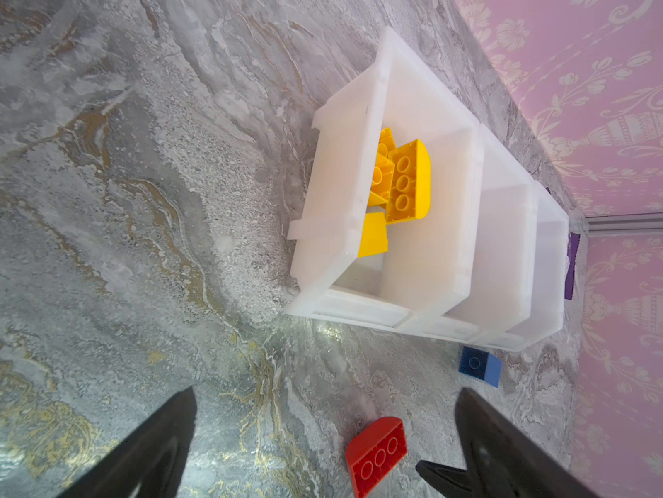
**The blue lego at x=482, y=365: which way does the red lego at x=376, y=450 have to move to get there, right or left?**
right

**With the blue lego at x=482, y=365 as the fixed target, is the red lego at x=376, y=450 moved down or up in the image?**
up

**Would the gripper fingertips undershoot the red lego at x=376, y=450 given a forward move of 5.8 centimeters? Answer yes or no.**
Yes.

